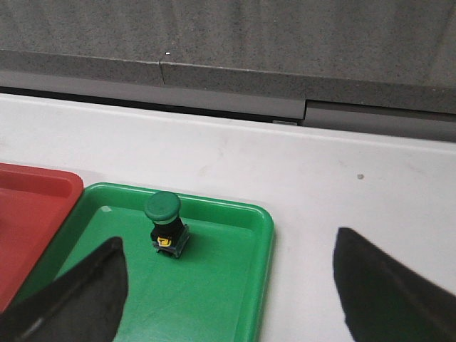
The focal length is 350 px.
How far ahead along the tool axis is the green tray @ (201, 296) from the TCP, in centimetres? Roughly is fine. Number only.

21

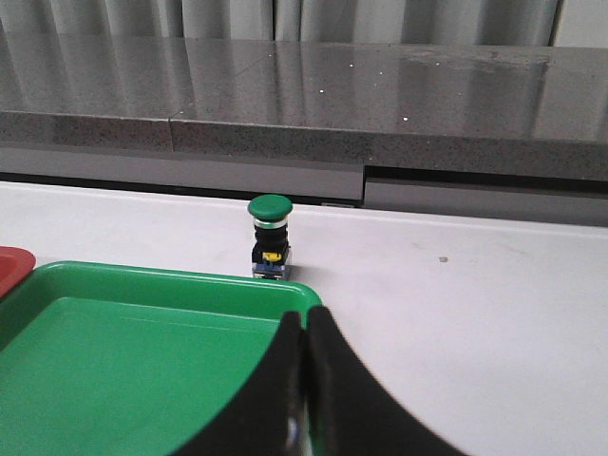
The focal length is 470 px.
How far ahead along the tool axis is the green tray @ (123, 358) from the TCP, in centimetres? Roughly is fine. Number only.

19

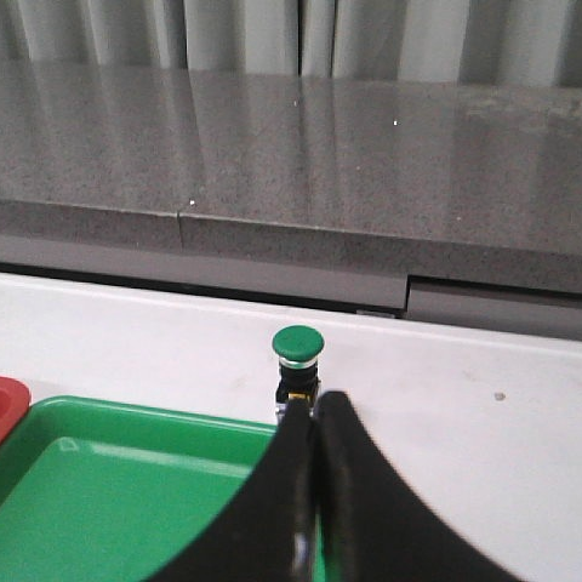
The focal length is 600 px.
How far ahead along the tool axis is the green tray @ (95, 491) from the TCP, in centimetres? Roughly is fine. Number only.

24

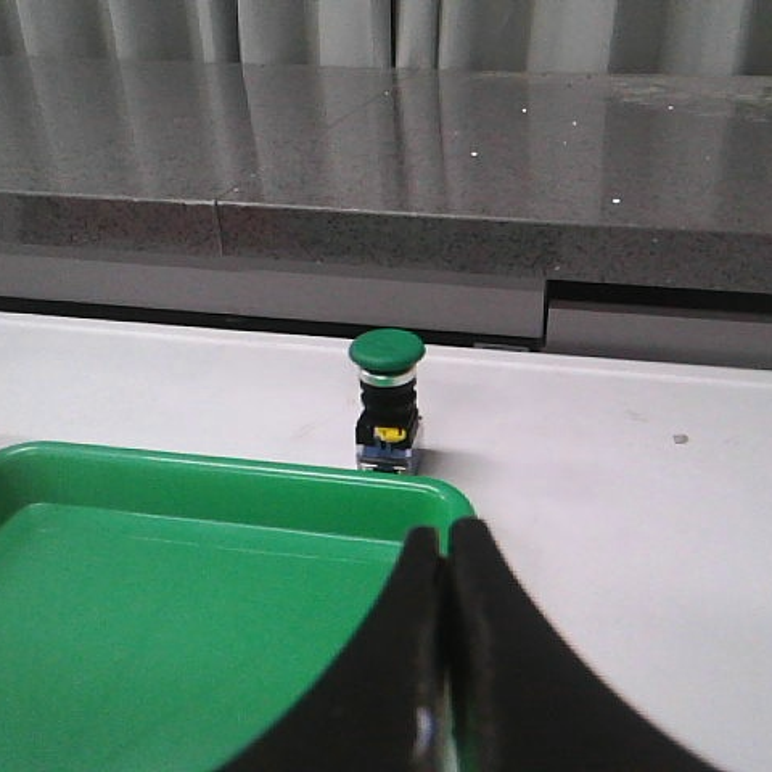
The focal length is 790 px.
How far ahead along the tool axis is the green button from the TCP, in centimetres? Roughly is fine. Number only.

27

